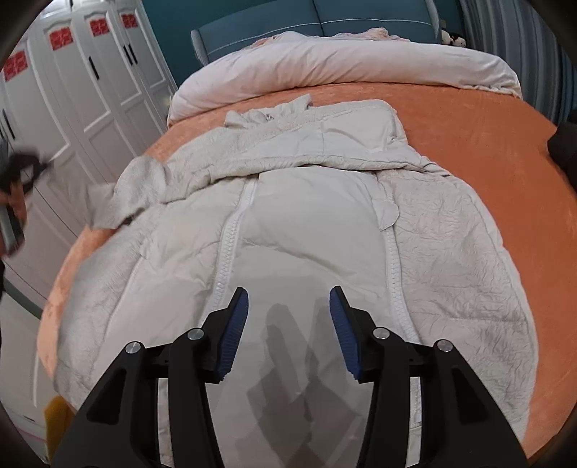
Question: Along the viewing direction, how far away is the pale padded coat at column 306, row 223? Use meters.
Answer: It's about 0.177m away.

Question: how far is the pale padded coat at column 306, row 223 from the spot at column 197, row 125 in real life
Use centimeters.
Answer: They're about 77.1cm apart.

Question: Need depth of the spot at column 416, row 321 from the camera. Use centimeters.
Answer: Approximately 11.0cm.

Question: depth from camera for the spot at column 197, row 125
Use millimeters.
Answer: The camera is 726mm from the spot at column 197, row 125.

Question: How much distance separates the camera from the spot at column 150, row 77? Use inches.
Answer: 49.3in or so.

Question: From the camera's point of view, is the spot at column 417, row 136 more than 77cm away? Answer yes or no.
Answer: No.

